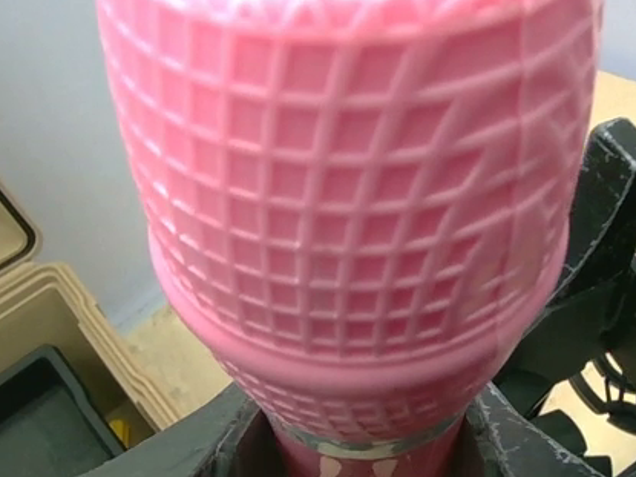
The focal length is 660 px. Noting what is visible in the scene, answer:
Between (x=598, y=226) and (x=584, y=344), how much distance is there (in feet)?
0.167

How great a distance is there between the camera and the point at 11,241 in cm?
52.8

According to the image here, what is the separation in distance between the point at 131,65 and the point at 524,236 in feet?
0.129

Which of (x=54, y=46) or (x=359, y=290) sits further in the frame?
(x=54, y=46)

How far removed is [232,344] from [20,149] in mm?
559

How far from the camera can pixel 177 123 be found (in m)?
0.058

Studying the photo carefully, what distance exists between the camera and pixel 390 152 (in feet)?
0.178

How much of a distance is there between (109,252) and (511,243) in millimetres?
656

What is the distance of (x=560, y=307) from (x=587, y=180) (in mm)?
40

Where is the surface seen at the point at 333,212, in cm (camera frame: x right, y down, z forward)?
(0.2, -0.2, 5.8)

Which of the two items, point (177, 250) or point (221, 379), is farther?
point (221, 379)

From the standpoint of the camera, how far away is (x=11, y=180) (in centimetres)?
58.4

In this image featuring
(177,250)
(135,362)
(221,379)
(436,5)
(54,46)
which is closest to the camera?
(436,5)

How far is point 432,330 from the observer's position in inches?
2.71

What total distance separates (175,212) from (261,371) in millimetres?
22

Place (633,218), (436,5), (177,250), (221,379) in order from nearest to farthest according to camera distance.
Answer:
(436,5) < (177,250) < (633,218) < (221,379)

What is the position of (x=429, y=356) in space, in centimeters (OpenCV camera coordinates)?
(1.2, 1.3, 7.2)

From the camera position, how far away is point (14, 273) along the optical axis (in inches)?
20.63

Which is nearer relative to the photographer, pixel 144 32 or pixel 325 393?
pixel 144 32

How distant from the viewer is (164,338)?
687 millimetres

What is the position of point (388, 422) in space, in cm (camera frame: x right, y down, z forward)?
(0.9, 2.4, 8.3)

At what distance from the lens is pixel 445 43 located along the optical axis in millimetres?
50

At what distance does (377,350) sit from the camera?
70 mm
